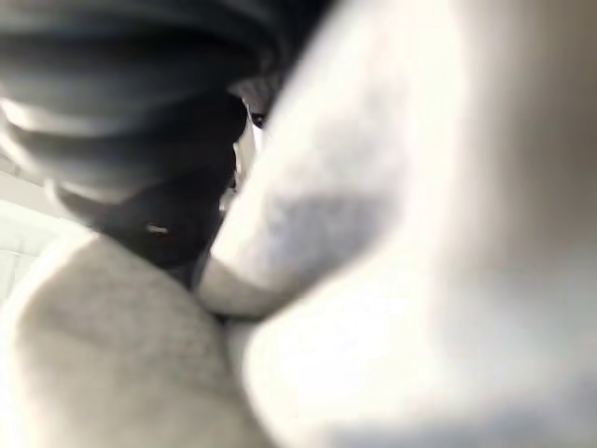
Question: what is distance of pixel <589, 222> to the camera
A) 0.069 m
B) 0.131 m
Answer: A) 0.069 m

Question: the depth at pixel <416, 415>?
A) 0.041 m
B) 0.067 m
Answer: B) 0.067 m

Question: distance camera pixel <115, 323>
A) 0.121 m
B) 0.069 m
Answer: B) 0.069 m

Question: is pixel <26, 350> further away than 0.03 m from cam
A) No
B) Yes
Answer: B) Yes

